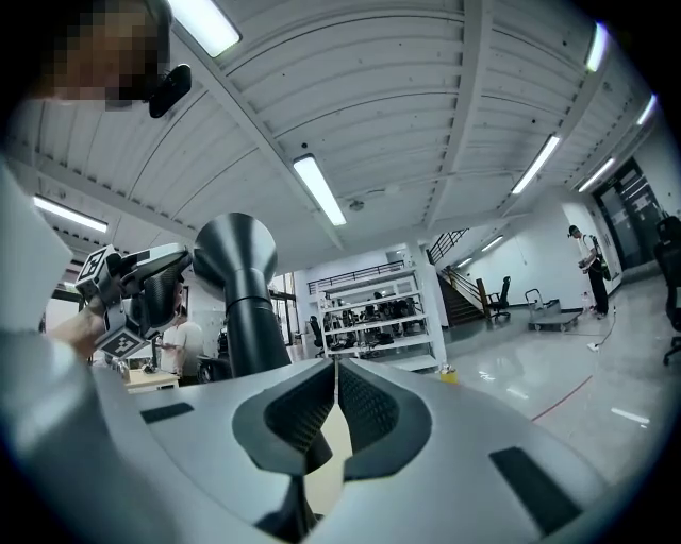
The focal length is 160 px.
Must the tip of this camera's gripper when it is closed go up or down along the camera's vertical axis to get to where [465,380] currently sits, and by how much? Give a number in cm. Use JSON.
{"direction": "down", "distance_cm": 140.9}

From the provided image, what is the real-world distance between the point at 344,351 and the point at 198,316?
11.670 feet

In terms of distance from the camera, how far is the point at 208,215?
1.899 metres

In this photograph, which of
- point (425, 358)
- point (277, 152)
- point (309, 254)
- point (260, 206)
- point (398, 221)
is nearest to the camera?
point (277, 152)

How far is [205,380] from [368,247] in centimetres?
355.7

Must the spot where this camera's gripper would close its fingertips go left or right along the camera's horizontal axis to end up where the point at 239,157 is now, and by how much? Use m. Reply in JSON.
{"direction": "left", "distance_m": 0.998}

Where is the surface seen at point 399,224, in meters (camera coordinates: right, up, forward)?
(1.348, 1.180, 3.245)

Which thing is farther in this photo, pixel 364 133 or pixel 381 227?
pixel 381 227

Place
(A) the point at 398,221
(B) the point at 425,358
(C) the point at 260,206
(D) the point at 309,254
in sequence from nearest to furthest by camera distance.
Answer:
1. (C) the point at 260,206
2. (B) the point at 425,358
3. (A) the point at 398,221
4. (D) the point at 309,254

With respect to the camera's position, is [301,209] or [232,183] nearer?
[232,183]

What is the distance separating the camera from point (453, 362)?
233.9 centimetres

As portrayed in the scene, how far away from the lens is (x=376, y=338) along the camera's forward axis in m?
2.938

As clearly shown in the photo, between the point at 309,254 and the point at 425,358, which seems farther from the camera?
the point at 309,254

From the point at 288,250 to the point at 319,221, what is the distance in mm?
1445

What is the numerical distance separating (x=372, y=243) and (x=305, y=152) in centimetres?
251.1

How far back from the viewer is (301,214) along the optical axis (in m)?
2.438

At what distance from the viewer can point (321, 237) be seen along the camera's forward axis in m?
3.275

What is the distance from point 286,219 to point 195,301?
11.822ft

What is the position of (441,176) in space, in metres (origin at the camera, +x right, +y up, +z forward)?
(1.435, 1.417, 1.775)

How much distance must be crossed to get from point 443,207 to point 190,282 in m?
6.372

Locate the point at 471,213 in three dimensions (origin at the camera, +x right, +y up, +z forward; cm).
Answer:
(315.7, 155.6, 296.4)

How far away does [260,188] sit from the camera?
176.3 cm

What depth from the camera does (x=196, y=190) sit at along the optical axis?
1.450 meters

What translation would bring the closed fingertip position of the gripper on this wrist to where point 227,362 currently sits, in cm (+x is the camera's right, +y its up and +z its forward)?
(-53.4, -35.9, 54.4)

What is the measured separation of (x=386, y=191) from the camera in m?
1.834

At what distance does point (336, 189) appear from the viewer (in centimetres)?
206.7

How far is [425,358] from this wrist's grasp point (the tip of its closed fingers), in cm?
337.1
